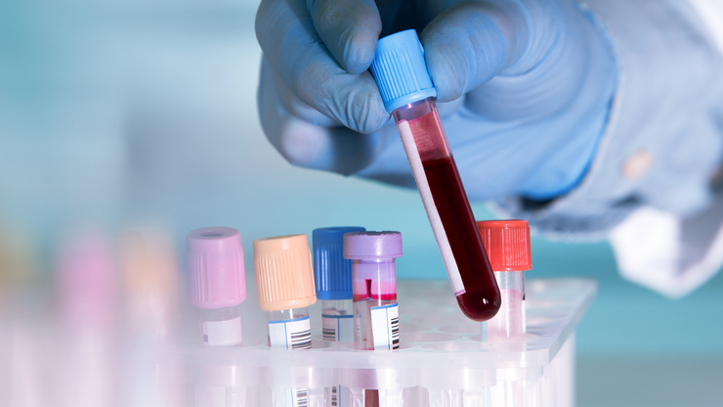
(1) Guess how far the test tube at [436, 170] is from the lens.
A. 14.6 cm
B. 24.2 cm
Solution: B. 24.2 cm
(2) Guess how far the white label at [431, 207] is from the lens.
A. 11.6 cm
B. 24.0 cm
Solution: B. 24.0 cm
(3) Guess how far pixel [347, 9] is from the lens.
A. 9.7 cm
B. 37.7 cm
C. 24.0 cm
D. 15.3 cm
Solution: C. 24.0 cm
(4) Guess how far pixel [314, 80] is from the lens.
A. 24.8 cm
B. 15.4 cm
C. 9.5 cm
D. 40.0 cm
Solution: A. 24.8 cm
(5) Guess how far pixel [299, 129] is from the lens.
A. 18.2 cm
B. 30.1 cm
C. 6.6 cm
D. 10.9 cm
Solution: B. 30.1 cm
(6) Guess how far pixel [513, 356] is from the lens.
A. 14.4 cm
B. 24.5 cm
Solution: B. 24.5 cm
